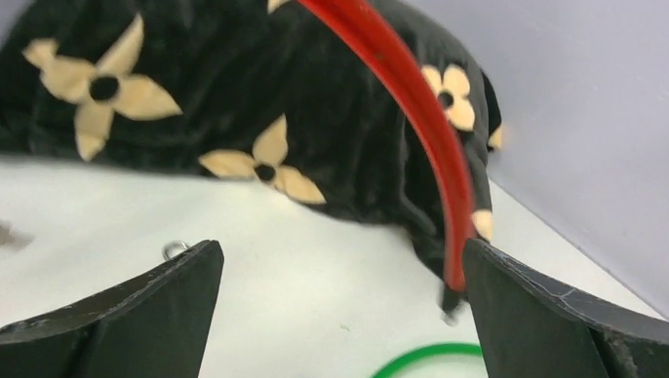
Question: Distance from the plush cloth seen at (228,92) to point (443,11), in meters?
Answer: Around 0.421m.

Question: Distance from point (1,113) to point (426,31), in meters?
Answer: Around 0.506m.

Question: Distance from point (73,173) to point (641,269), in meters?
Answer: Around 0.773m.

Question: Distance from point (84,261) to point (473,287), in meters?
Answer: Around 0.408m.

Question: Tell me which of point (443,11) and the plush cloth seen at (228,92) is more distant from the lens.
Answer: Point (443,11) is further.

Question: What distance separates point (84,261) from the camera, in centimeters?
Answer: Roughly 41.8cm from the viewpoint.

